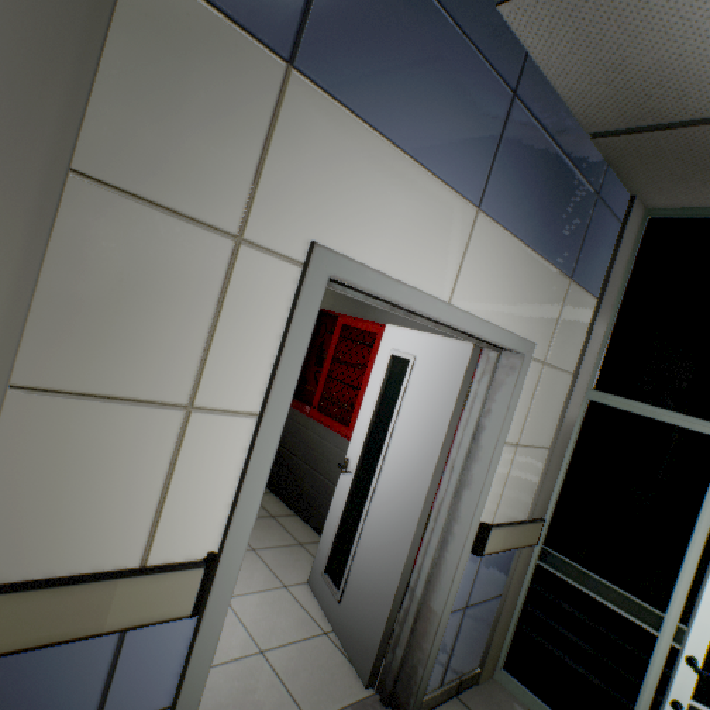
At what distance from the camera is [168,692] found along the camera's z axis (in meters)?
1.46

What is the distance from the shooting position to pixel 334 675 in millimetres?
2681

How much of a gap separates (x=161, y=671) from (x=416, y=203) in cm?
179

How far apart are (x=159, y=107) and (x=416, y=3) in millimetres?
965

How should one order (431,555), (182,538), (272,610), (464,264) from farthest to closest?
(272,610)
(431,555)
(464,264)
(182,538)

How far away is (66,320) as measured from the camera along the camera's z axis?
3.38ft

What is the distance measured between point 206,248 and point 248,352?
332 mm

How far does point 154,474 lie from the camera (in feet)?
4.13

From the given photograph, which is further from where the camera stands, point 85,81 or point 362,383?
point 362,383

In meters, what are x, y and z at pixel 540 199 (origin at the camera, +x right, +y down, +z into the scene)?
(0.90, -0.76, 2.21)

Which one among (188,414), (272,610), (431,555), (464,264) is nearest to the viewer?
(188,414)

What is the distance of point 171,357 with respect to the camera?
121cm

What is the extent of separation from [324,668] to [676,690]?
1.78 meters

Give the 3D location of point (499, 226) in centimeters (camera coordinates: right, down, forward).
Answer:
(65, -59, 204)

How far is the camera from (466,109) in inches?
68.2

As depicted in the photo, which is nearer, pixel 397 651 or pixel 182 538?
pixel 182 538

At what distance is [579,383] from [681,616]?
134 centimetres

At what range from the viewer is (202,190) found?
3.81ft

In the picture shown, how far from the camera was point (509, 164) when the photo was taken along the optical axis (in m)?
1.98

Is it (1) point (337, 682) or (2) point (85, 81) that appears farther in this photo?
(1) point (337, 682)

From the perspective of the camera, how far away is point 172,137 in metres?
1.08

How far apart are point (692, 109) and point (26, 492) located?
2.77 metres

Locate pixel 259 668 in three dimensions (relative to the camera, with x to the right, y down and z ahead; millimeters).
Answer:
(-537, 1755, 2552)
